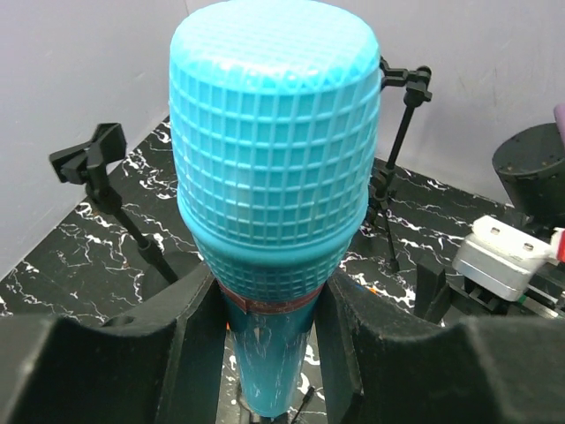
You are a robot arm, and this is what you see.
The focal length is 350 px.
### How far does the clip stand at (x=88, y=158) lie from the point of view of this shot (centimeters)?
Close to 30.2 cm.

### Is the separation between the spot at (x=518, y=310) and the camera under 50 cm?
Yep

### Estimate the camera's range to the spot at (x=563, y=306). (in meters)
Close to 0.237 m.

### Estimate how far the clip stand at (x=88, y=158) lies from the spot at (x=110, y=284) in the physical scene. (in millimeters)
Around 332 mm, point to point.

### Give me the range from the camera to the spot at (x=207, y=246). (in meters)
About 0.077 m from the camera.

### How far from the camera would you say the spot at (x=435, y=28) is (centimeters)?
That's 48.1 cm.

